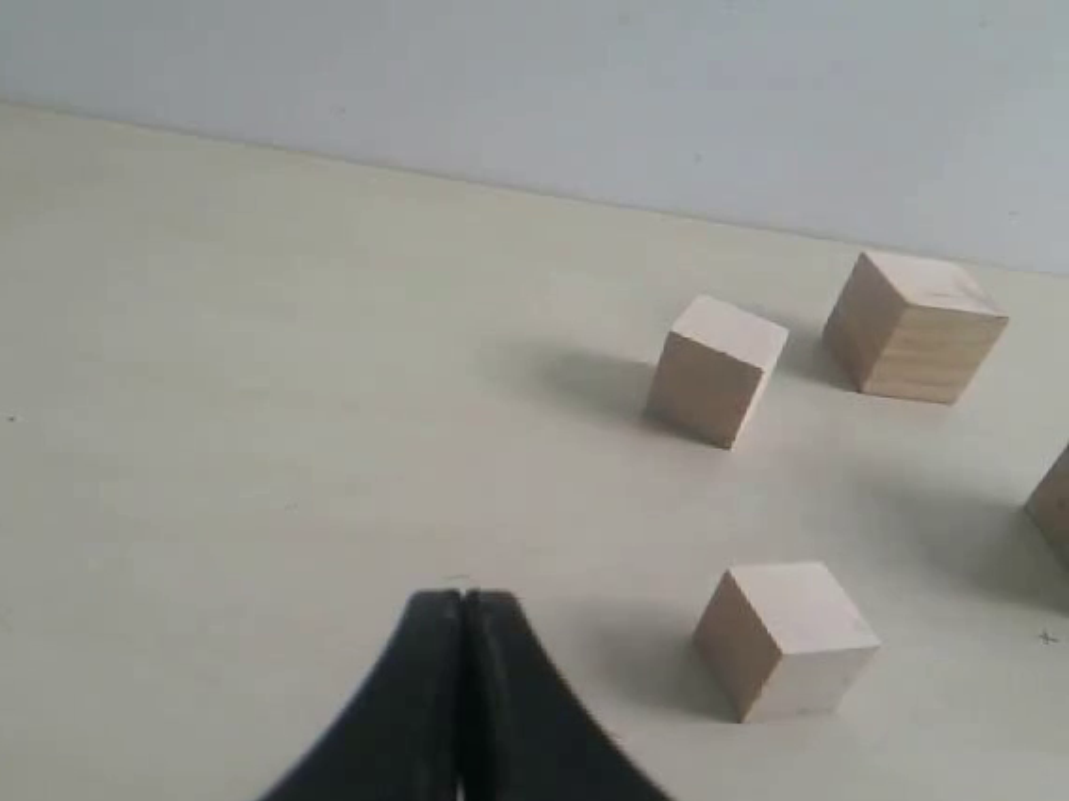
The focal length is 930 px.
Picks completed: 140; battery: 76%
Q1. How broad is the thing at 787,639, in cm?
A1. 5.4

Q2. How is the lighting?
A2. Dim and soft, with blurry shadows.

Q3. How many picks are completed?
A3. 140 picks

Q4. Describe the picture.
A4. A dark gripper points over a pale flat surface with several plain wooden blocks on the right and a light grey wall behind.

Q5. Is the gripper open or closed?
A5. The gripper looks closed, with its two dark fingers together.

